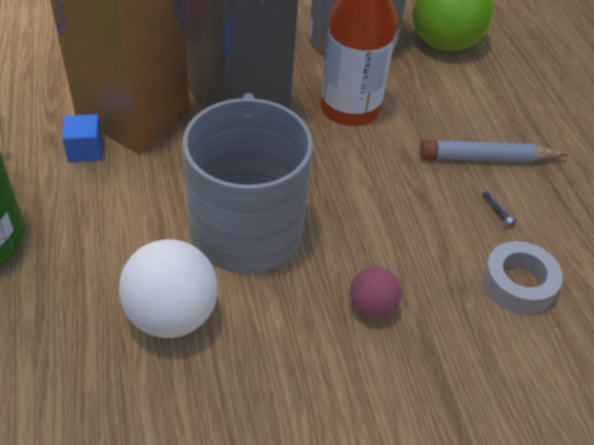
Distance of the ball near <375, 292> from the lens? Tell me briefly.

Maybe 511 mm.

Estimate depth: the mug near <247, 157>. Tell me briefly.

Estimated at 582 mm.

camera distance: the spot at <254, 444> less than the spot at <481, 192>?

Yes.

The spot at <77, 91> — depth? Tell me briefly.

I'd say 620 mm.

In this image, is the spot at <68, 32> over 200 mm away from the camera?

Yes.

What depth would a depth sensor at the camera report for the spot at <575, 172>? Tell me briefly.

646 mm from the camera.

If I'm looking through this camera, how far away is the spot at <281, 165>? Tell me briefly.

It's 577 mm away.

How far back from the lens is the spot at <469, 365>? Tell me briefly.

516 mm, roughly.

